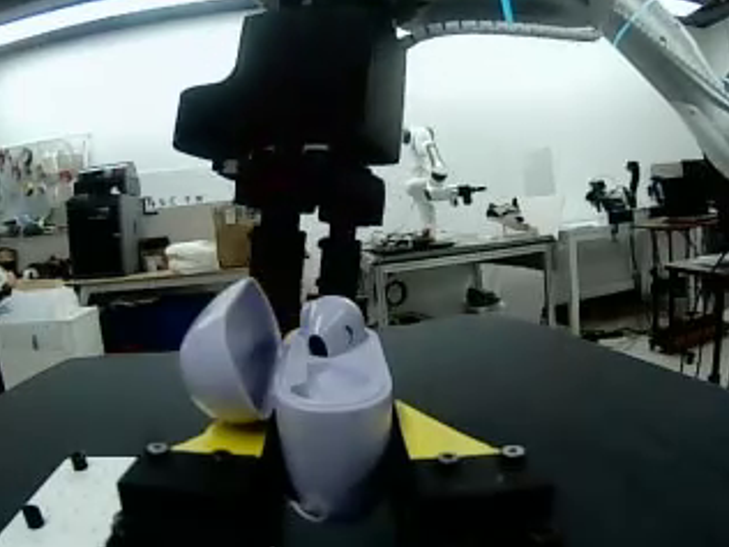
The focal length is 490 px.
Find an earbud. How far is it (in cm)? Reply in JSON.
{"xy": [333, 324], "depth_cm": 11.0}
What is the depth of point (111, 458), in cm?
29.7
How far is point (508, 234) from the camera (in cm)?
240.9
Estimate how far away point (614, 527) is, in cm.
18.0
